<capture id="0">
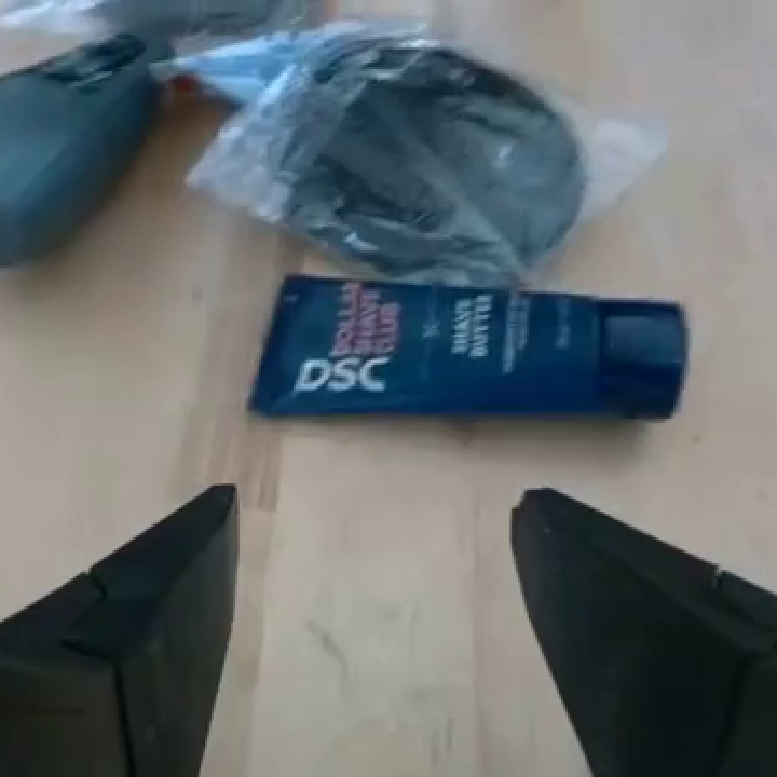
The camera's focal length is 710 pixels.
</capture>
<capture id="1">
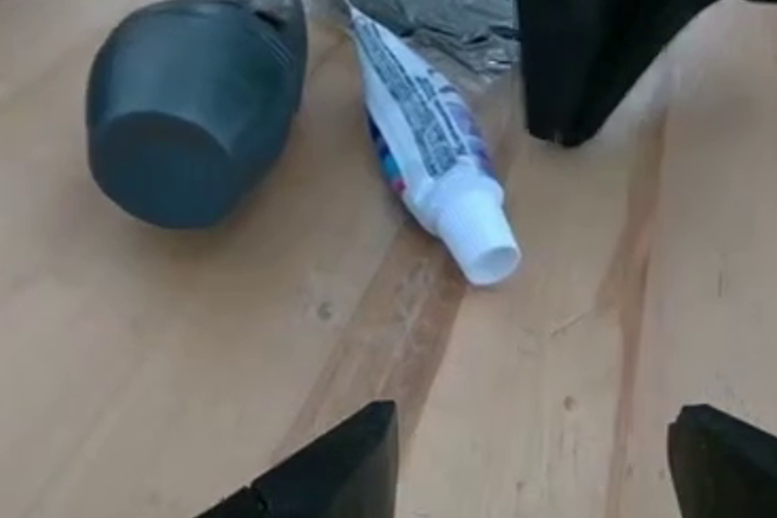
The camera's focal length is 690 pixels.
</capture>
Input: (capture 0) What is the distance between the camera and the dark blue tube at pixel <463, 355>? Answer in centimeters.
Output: Approx. 16.6 cm
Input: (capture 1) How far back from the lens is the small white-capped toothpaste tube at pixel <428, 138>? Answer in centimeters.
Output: Approx. 18.3 cm
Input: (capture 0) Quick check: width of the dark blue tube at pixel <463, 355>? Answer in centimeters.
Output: Approx. 3.1 cm
